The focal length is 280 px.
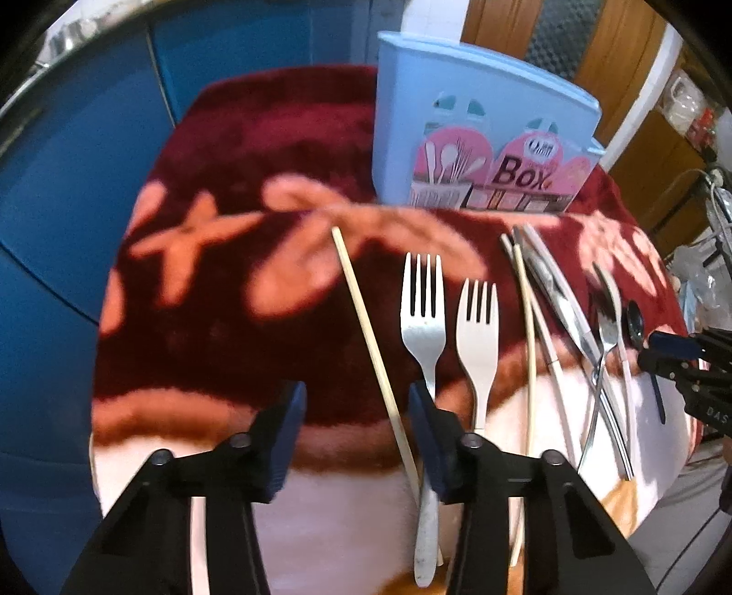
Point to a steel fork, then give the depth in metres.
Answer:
(422,320), 0.141 metres

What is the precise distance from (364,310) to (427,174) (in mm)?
95

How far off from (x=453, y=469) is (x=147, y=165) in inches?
23.51

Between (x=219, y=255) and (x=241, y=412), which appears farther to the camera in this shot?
(x=219, y=255)

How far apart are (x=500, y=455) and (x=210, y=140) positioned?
0.306 meters

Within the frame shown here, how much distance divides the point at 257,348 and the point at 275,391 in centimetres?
2.3

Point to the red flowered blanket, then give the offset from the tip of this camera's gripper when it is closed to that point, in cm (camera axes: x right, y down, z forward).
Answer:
(238, 293), offset (-6.5, -4.6, 1.2)

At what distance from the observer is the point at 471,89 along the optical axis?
0.104 m

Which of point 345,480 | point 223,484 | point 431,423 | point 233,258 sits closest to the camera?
point 223,484

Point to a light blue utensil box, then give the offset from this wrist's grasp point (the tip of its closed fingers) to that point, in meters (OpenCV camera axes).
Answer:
(476,137), offset (0.068, -0.137, 0.000)

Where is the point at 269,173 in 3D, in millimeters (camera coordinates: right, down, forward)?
(-71, -110, 196)

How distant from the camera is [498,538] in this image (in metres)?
0.042

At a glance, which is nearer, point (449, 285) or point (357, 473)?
point (357, 473)

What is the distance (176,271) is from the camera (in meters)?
0.145

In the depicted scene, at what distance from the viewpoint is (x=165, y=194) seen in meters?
0.177

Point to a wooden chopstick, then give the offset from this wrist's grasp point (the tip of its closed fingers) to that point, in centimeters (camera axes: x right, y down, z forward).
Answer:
[370,343], offset (0.6, -2.0, 0.3)

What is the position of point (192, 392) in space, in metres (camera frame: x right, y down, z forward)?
(-0.084, 0.039, 0.120)

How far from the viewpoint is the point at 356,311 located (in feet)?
0.466

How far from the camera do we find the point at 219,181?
7.43 inches

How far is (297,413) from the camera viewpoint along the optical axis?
10.3 cm

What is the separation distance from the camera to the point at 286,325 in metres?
0.137
